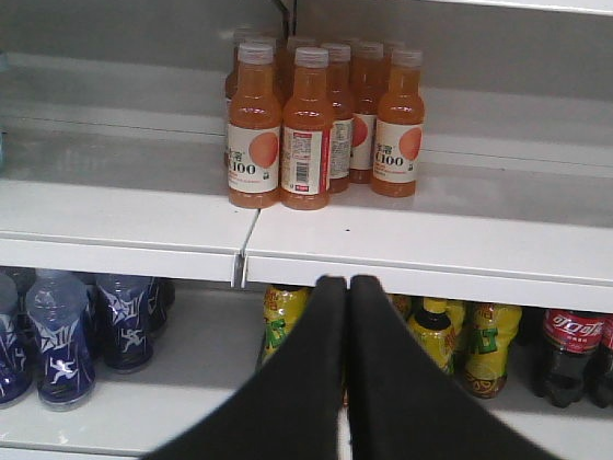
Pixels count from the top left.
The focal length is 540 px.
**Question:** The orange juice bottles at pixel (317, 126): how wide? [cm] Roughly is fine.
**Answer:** 6 centimetres.

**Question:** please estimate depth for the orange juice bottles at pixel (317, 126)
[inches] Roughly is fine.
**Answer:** 25 inches.

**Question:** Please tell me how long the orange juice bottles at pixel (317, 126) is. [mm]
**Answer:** 197 millimetres.

